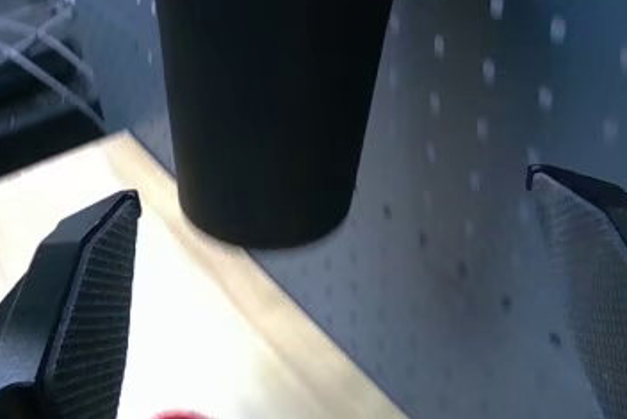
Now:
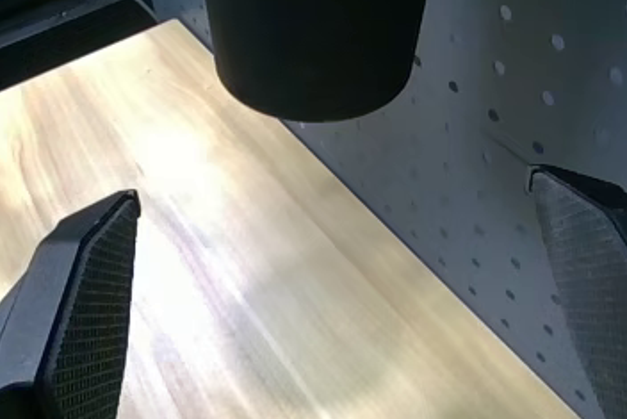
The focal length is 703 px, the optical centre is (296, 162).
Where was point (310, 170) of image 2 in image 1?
[254, 280]
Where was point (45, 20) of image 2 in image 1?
out of view
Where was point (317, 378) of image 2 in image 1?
out of view
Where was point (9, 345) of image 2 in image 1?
on the gripper
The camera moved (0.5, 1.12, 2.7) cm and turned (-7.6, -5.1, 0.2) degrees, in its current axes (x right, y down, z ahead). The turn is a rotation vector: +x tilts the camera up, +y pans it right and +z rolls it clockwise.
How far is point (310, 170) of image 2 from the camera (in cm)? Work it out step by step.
Match in image 1: (254, 280)
Lens distortion: small
Corrected for the turn = (254, 280) rotated by (7.6, 5.1, -0.2) degrees = (317, 186)
Shift in y = 186 − 170 = 16 px
Pixels from centre = 186 − 162 = 24 px
Depth = (focal length × move down − pixels from centre × move ahead) ÷ shift = (703 × 1.12 − 24 × 2.7) ÷ 16 = (787.36 − 64.8) ÷ 16 = 722.56 ÷ 16 = 45.2 cm
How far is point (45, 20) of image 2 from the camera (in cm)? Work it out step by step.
Match in image 1: out of view, so can't triangulate
Depth ≈ 65.5 cm
